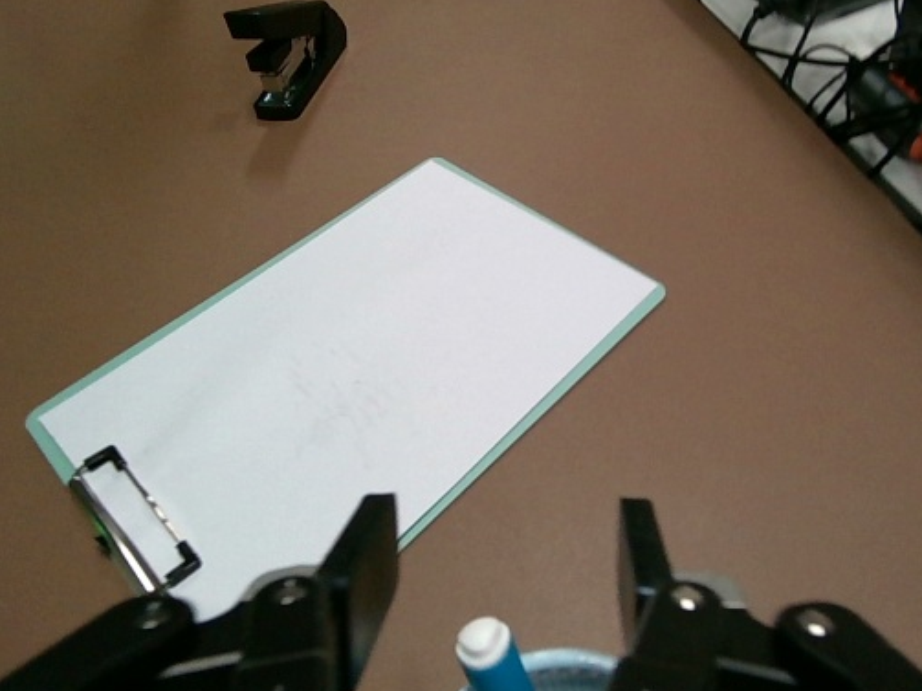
> How far is the blue marker near x=501, y=673 from the end of the gripper fingers, in inches? Tell me briefly.
Around 1.1 inches to the blue marker near x=501, y=673.
